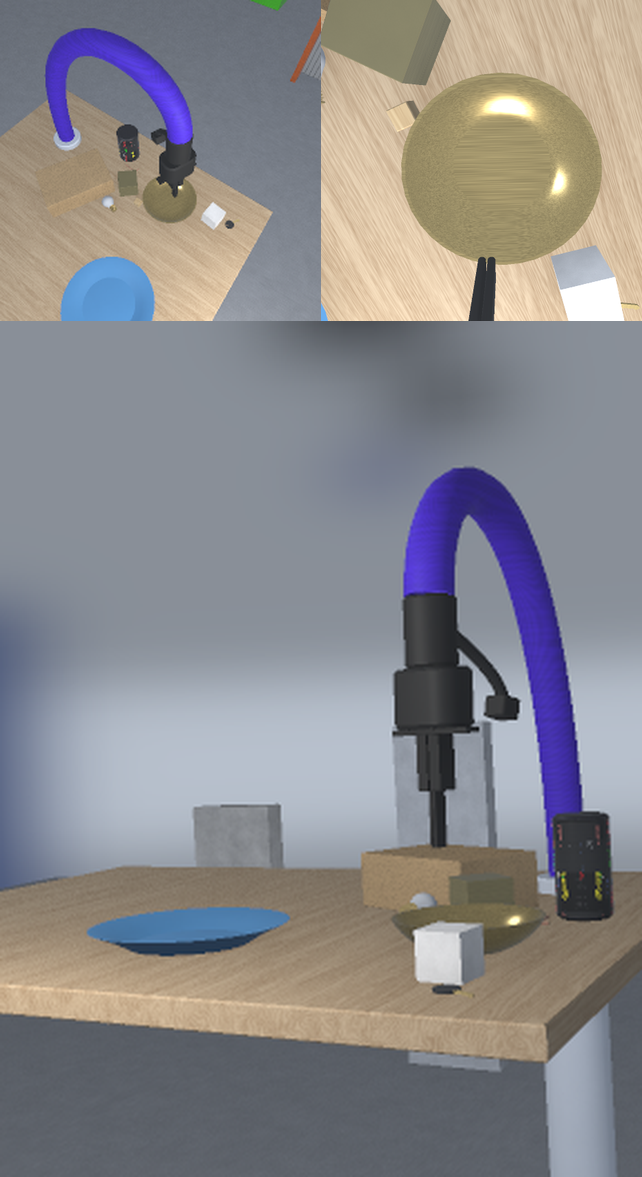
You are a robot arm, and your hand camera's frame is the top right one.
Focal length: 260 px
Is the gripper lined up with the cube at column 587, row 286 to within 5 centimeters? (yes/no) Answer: No
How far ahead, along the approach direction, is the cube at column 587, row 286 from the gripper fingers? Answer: 64 millimeters
